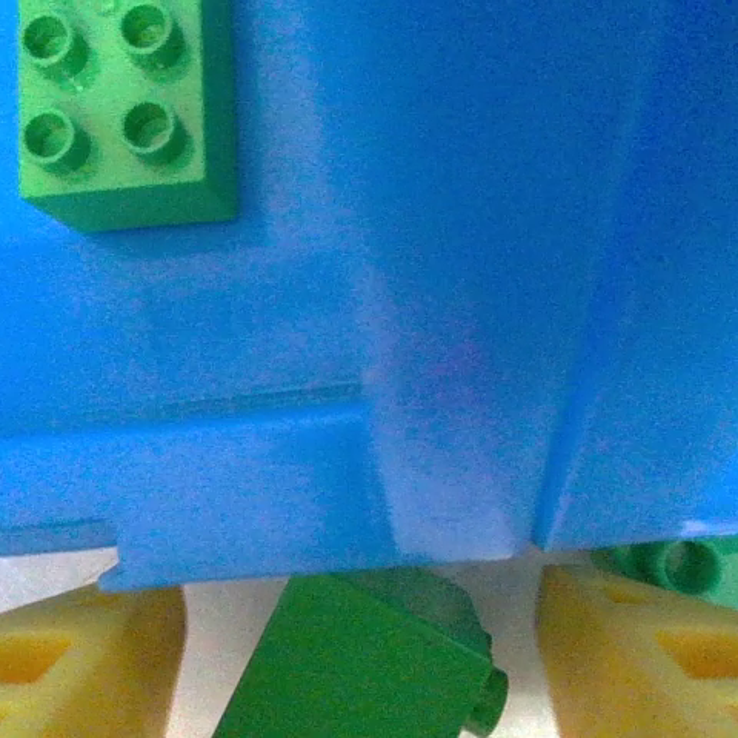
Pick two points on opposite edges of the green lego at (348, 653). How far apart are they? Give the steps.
Physical size ≈ 3.2 cm
Opposite edges: (254, 653), (491, 653)
Size in the image = 491 - 254 = 237 px
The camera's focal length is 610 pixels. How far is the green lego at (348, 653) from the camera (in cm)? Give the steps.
Distance = focal length · physical size / size in the image = 610 · 3.2 / 237 = 8.2 cm
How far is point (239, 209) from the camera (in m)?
0.113
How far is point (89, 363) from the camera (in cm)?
11.4
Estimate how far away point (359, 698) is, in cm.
7.9
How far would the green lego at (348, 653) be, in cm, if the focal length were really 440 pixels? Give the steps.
Distance = focal length · physical size / size in the image = 440 · 3.2 / 237 = 5.9 cm
